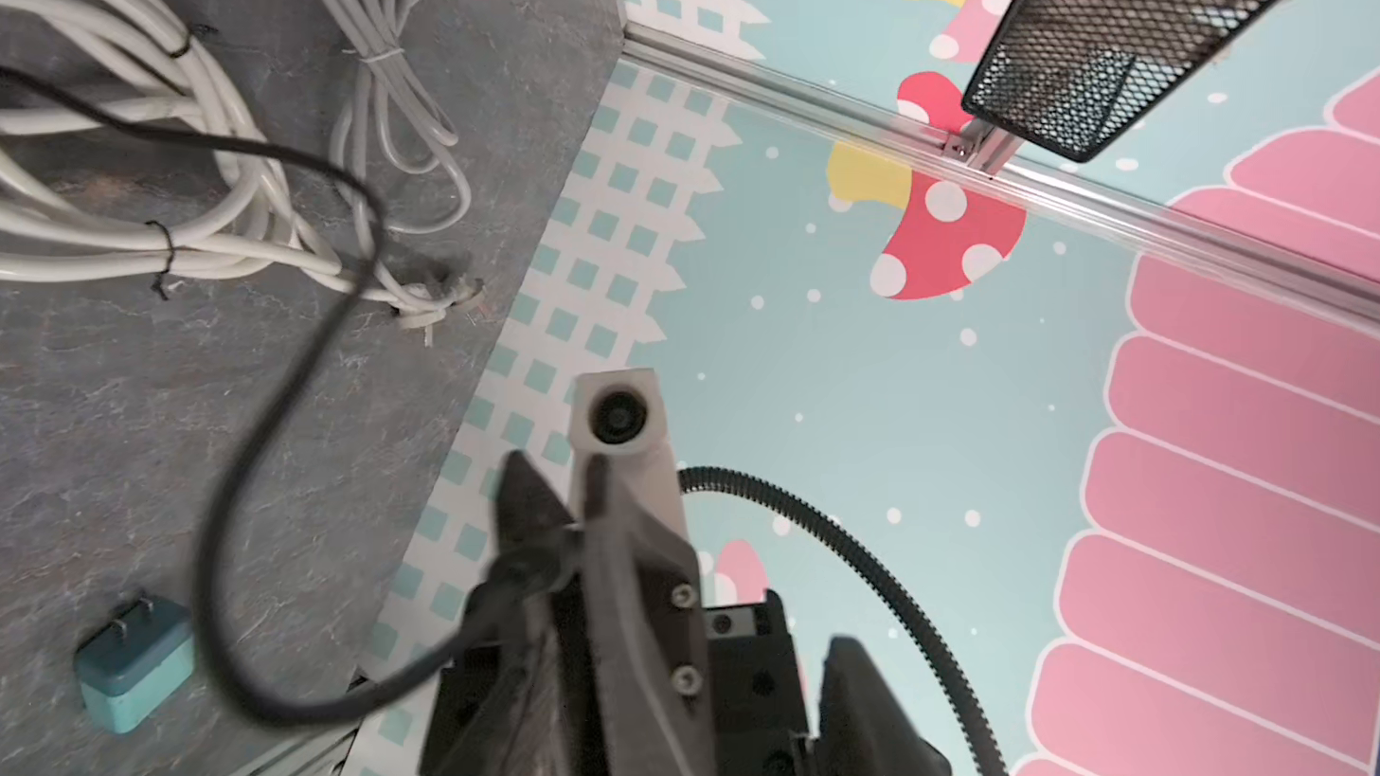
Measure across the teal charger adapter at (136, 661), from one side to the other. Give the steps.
Physical size ≈ 4.7 cm
Edge pixels: (106, 626), (168, 697)
Size in the image = √((168 − 106)² + (697 − 626)²) = 94 px
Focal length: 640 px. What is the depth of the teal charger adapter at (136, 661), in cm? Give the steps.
Depth = focal length × physical size ÷ size in the image = 640 × 4.7 ÷ 94 = 32.0 cm
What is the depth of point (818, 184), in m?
0.751
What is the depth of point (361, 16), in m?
0.310
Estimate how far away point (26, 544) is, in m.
0.263
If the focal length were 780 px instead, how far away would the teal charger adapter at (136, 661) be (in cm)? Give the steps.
Depth = focal length × physical size ÷ size in the image = 780 × 4.7 ÷ 94 = 39.0 cm
